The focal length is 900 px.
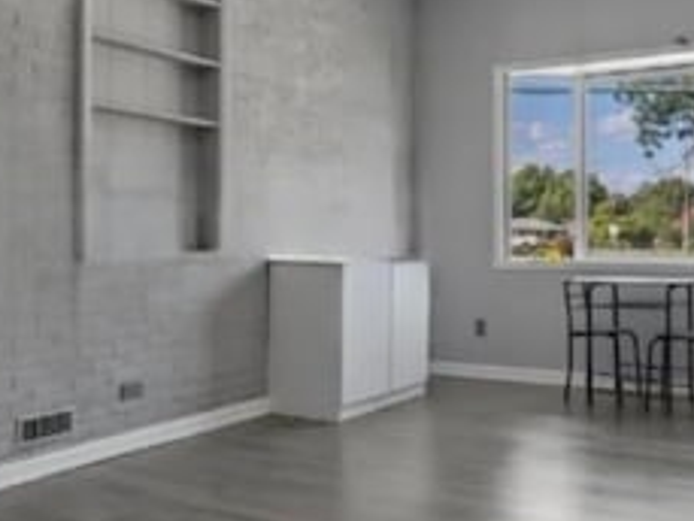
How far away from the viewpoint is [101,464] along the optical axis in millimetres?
4161

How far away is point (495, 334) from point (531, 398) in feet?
2.98

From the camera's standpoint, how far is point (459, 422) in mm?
4985

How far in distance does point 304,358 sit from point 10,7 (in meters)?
2.40

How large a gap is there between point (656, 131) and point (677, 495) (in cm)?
325

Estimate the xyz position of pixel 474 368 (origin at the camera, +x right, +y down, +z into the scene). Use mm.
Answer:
(942, 778, 6597)

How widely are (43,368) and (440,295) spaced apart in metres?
3.45

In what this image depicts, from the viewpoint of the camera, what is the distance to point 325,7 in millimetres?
5865

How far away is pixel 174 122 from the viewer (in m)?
4.78

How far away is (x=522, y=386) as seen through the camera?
6.14m

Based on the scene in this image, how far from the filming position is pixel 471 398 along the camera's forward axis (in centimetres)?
571

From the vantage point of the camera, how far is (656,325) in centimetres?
592

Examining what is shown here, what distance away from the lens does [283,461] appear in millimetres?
4170

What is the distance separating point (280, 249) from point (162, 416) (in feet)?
4.29

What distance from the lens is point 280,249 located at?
5461 millimetres

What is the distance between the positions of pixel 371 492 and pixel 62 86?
222cm

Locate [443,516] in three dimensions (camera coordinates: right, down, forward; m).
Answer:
(0.36, 0.93, 3.33)

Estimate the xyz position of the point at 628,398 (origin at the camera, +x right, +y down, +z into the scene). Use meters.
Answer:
(1.78, 0.86, 5.62)
